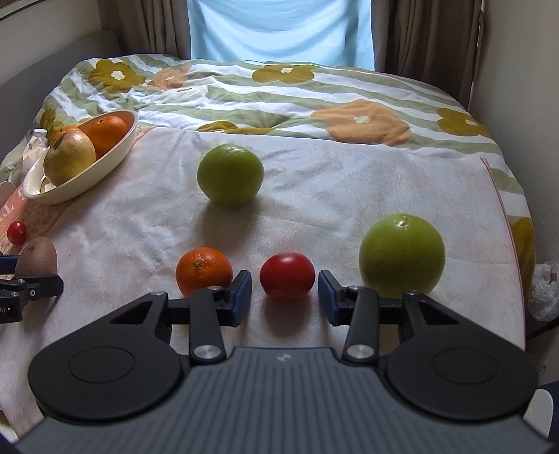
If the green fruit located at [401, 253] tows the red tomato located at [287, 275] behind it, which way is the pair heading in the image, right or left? right
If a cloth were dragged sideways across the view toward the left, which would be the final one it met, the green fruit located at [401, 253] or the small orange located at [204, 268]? the small orange
